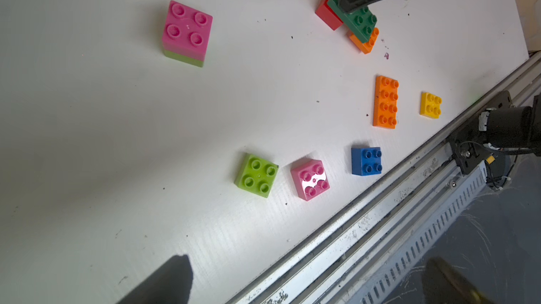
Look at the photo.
If the small orange brick @ (385, 85) and the pink brick @ (188, 23) exchange spots in this image, where does the pink brick @ (188, 23) sit relative to the small orange brick @ (385, 85), right or left?
A) right B) left
Answer:
A
Would the small orange brick @ (385, 85) lead if the small orange brick @ (385, 85) and the pink brick @ (188, 23) got reeled in toward the camera together?
A) no B) yes
Answer:
A
If the gripper sweeps from the far left of the camera view to the far right, does it pass the pink brick @ (188, 23) before or after passing its current position?
A) before B) after
Answer:
A
If a vertical line through the gripper splits the frame and I delete the piece lacking the small orange brick @ (385, 85), is it the right or left piece that gets deleted?
A) right B) left
Answer:
B
